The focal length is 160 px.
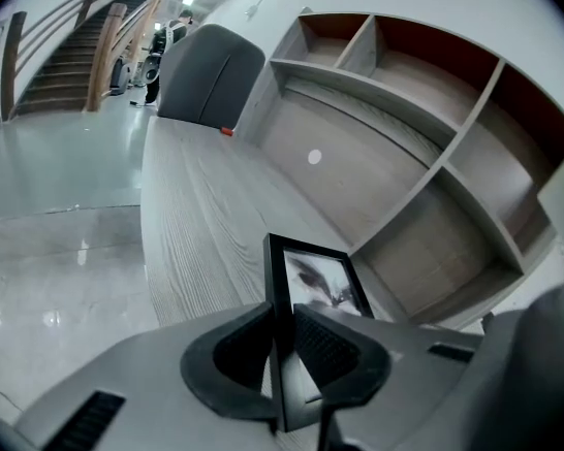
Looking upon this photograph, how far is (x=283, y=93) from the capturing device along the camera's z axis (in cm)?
52.7

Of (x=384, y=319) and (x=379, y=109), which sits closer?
(x=384, y=319)

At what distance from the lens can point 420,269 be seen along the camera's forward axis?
0.304 metres

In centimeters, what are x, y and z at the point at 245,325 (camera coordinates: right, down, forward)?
(-2.0, 5.4, 7.4)

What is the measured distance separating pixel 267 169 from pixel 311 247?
40.4 centimetres

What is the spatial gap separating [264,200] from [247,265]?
18.4 cm

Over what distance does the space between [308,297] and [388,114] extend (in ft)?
1.491

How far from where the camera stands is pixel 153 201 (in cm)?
19.0

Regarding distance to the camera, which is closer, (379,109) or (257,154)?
(379,109)

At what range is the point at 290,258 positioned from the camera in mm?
147

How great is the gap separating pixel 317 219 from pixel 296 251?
0.922 ft

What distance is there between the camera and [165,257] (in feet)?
0.495

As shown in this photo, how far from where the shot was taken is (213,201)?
0.259 m

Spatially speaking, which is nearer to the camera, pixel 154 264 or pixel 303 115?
pixel 154 264

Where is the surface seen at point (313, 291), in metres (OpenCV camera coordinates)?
(0.029, 0.061, 0.137)

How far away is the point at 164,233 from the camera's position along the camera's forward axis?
0.554ft

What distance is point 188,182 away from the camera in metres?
0.260

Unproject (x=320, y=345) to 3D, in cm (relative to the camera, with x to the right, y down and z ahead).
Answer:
(2.2, 6.8, 7.4)

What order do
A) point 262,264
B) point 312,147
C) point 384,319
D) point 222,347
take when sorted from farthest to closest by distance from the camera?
point 312,147 → point 384,319 → point 262,264 → point 222,347

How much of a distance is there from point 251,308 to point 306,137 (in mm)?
547

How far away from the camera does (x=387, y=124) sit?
0.310m

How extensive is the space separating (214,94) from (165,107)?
0.678 feet

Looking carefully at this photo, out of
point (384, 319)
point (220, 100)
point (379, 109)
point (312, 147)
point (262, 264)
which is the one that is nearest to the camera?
point (262, 264)
